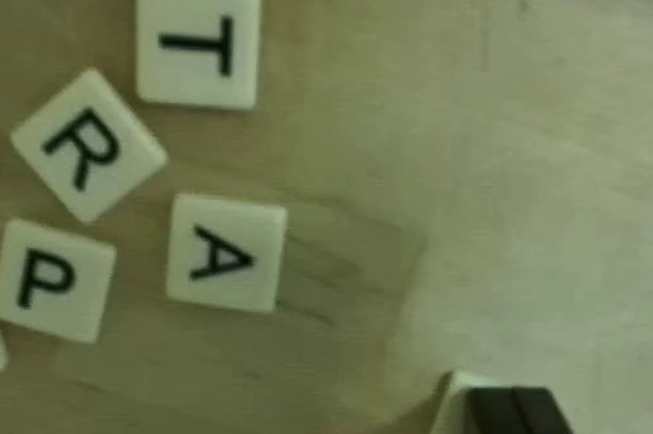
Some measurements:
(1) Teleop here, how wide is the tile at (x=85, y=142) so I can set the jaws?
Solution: ~0.7 inches
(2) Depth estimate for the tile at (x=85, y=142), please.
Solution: ~6.1 inches
